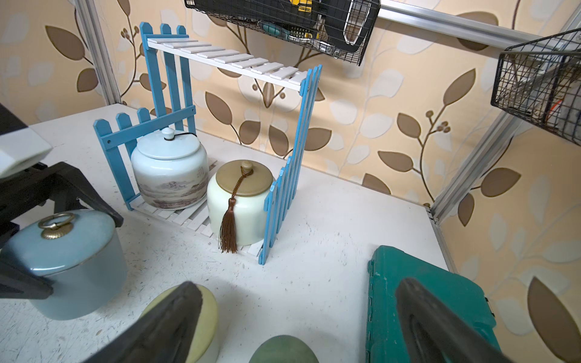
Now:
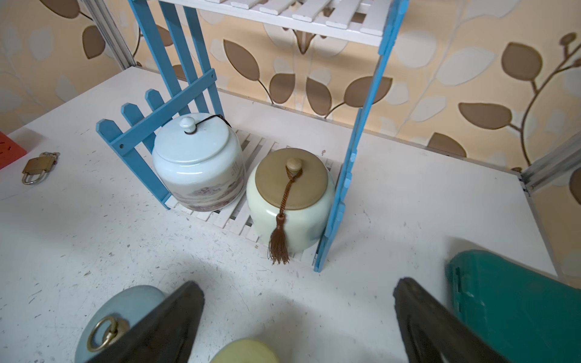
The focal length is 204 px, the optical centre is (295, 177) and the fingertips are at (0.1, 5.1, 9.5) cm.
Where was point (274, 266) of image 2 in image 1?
[223, 256]
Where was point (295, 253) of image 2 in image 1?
[243, 246]
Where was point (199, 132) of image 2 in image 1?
[176, 140]
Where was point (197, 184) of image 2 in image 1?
[167, 176]
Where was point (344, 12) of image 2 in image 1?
[282, 73]
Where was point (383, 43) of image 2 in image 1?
[300, 89]
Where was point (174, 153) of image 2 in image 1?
[153, 150]
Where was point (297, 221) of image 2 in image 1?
[245, 207]
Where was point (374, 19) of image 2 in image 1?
[298, 78]
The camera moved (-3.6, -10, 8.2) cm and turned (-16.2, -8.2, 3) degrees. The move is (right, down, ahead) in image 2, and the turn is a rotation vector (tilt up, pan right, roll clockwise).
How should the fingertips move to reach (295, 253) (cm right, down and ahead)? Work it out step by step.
In image 1: (243, 246)
Lens distortion: small
With the camera's turn undone = (243, 246) rotated by (16.2, 8.2, -3) degrees = (277, 187)
Shift in y = 187 - 253 = -66 px
Pixels from centre = 187 - 177 = 10 px
Depth = (focal length · move down - pixels from centre · move ahead) / shift = (204 · (-10) - 10 · 8.2) / (-66) = (-2040 - 82) / (-66) = -2122 / (-66) = 32.2 cm
Right of the camera ≈ 0.1 cm
Down from the camera ≈ 11.1 cm
Offset = (right, down, depth) - fingertips = (0.1, 11.1, 32.2) - (0.1, 5.1, 9.5) = (0.0, 6.0, 22.7) cm
Between the fingers? no
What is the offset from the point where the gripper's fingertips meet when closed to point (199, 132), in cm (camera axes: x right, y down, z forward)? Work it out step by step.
In image 1: (176, 140)
Lens distortion: small
With the camera's turn undone = (176, 140) rotated by (16.2, 8.2, -3) degrees = (201, 87)
Shift in y = 87 - 132 = -45 px
Pixels from centre = 87 - 177 = -90 px
Depth = (focal length · move down - pixels from centre · move ahead) / shift = (204 · (-10) - (-90) · 8.2) / (-45) = (-2040 - (-738)) / (-45) = -1302 / (-45) = 28.9 cm
Right of the camera ≈ -13.6 cm
Down from the camera ≈ -6.0 cm
Offset = (right, down, depth) - fingertips = (-13.6, -6.0, 28.9) - (0.1, 5.1, 9.5) = (-13.7, -11.1, 19.4) cm
Between the fingers? no
